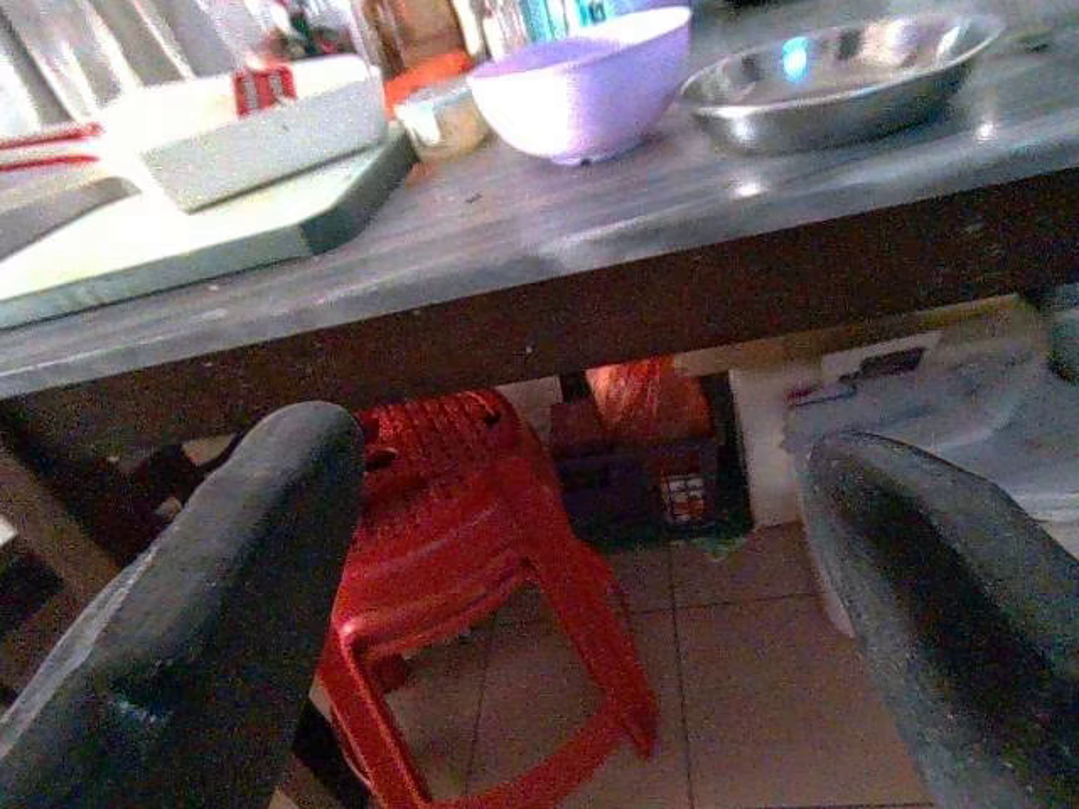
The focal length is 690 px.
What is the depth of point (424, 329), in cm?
34.7
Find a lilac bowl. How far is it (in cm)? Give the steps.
Position in the image: (575, 100)
Opposite edges: (492, 127), (686, 63)
Size in pixels = √((686 − 492)² + (127 − 63)²) = 204 px
Actual size ≈ 11.4 cm
Distance = focal length × actual size ÷ size in pixels = 690 × 11.4 ÷ 204 = 38.6 cm
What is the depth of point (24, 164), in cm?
50.1
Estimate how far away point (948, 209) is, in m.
0.287
